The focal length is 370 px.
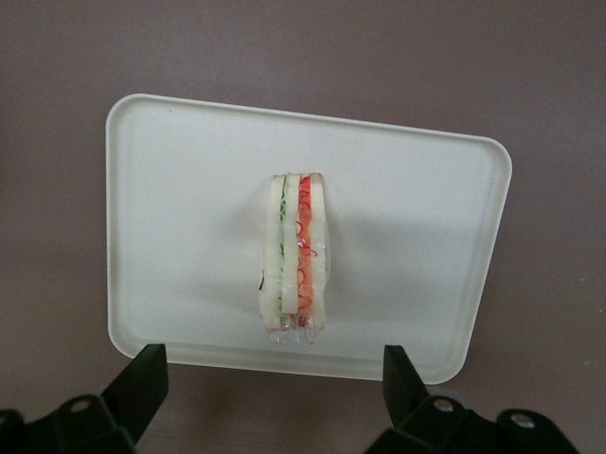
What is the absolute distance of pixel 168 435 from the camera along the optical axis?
16.52 inches

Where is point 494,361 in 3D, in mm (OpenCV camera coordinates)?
(212, 146, 409)

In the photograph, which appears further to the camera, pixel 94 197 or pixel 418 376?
pixel 94 197

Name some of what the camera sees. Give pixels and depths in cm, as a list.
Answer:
- sandwich (295, 256): 30.3 cm
- beige tray (179, 189): 35.2 cm

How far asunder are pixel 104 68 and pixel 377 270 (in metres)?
0.319

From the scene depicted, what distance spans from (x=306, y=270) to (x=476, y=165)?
0.200m

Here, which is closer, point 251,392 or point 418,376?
point 418,376

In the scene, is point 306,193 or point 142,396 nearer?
point 142,396

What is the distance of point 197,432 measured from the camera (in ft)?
1.377

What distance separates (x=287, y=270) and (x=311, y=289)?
0.026m

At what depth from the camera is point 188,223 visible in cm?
36.0

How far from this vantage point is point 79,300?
0.378m

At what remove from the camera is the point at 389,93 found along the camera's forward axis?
1.106ft

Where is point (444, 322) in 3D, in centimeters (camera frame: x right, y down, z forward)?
(15.0, 9.7, 39.5)

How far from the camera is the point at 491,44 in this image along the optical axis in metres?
0.330

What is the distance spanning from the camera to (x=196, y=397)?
1.342 ft

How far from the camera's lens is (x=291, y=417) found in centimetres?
41.8
